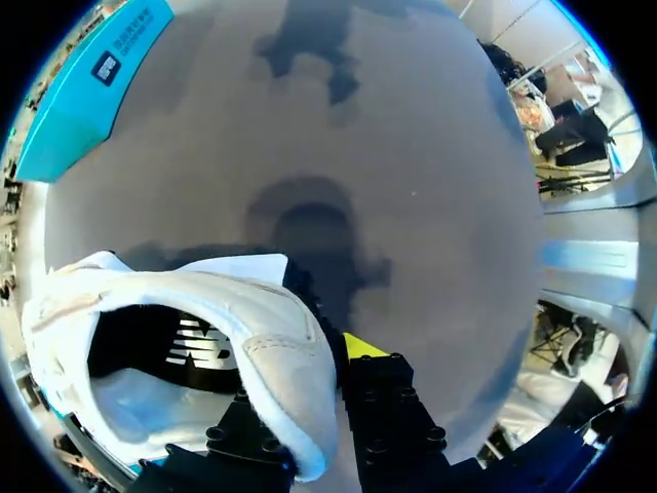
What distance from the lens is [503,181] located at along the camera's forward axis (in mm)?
199

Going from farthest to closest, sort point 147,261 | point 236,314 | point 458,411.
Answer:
point 458,411, point 147,261, point 236,314

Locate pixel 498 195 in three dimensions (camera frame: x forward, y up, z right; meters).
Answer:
(0.199, 0.069, 0.211)

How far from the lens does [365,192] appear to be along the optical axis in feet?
0.616

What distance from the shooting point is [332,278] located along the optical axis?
18.9 centimetres

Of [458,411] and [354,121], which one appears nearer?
[354,121]

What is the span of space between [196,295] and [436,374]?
25.7cm

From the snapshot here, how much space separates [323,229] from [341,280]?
4.7 centimetres

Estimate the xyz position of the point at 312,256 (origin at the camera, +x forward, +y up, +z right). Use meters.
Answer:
(0.187, -0.004, -0.012)

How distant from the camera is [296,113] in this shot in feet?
0.590

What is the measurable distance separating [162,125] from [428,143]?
0.996 ft

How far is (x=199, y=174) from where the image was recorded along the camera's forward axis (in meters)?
0.176

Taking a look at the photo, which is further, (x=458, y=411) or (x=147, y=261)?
(x=458, y=411)

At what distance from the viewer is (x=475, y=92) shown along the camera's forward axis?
0.192 m

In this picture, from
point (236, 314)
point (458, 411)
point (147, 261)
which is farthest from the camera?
point (458, 411)

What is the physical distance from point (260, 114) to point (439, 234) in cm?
21.5

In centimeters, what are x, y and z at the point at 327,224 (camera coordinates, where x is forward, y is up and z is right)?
(18.7, 2.3, 0.1)

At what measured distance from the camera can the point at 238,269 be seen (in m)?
0.116

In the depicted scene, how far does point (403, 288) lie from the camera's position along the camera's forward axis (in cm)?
19.4

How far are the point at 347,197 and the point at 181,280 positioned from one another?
14.7cm

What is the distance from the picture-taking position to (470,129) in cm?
19.3

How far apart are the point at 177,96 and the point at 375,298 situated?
0.330m
